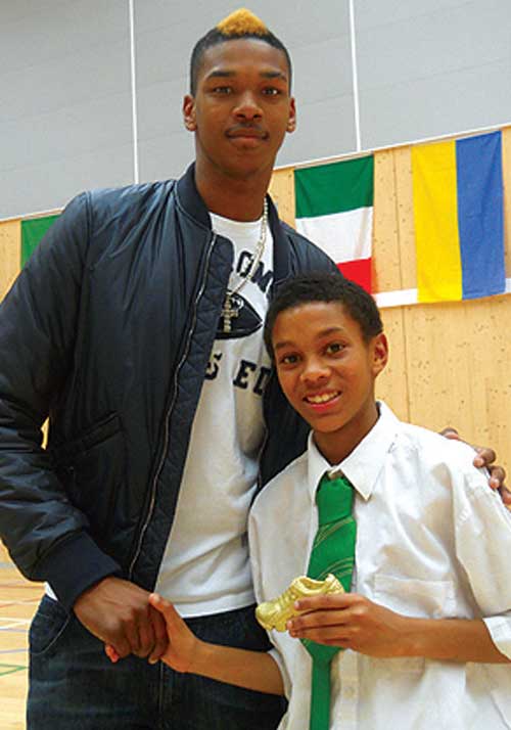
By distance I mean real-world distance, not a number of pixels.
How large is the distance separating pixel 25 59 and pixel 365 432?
10801 millimetres

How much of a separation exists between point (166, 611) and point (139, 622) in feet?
0.18

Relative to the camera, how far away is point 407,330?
8.80 metres

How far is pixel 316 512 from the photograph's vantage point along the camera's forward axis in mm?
1806

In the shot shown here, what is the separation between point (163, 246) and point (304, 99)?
816 cm

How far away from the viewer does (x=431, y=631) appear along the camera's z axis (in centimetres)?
158

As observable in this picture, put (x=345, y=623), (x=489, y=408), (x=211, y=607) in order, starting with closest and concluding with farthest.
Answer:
(x=345, y=623), (x=211, y=607), (x=489, y=408)

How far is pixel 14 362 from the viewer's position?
166 cm

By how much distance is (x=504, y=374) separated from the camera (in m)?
8.23

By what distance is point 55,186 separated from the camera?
11016mm

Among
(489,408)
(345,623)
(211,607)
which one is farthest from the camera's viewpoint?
(489,408)

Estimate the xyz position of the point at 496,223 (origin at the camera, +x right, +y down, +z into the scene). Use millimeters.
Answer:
(2335, -1373, 8289)

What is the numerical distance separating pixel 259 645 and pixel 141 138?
936 centimetres

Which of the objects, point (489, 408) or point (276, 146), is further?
point (489, 408)

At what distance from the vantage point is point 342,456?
186 centimetres

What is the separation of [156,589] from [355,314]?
734 millimetres

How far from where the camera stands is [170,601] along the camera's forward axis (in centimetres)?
179

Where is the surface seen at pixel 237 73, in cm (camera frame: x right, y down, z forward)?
(-4, -64, 186)

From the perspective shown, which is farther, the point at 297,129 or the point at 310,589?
the point at 297,129

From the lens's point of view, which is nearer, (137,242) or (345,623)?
(345,623)

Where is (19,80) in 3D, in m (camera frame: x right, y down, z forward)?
(-3.11, -3.75, 11.27)

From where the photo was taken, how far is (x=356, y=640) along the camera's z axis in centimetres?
153

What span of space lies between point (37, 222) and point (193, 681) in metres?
9.78
